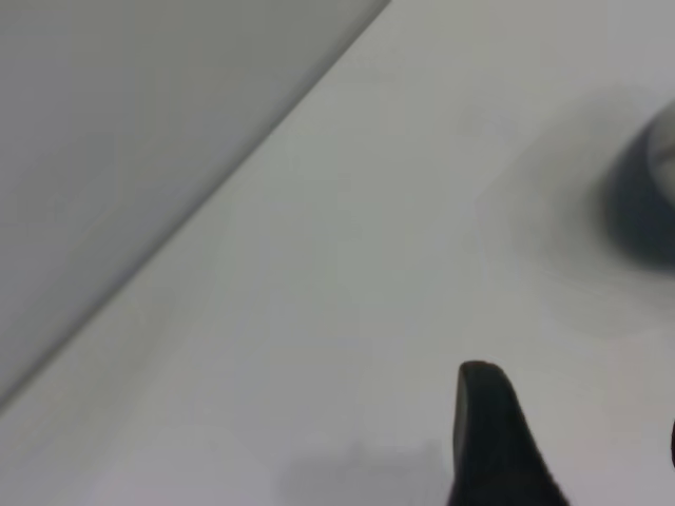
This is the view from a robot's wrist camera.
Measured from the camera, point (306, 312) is 44.9 centimetres away.
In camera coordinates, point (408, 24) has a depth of 51.1 centimetres.
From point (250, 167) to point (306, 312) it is 12.2 centimetres.
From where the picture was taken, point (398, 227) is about 46.1 centimetres away.
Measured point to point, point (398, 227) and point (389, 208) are 1.6 centimetres apart.
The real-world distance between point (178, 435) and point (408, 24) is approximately 35.2 centimetres.
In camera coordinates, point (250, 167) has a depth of 48.7 centimetres.
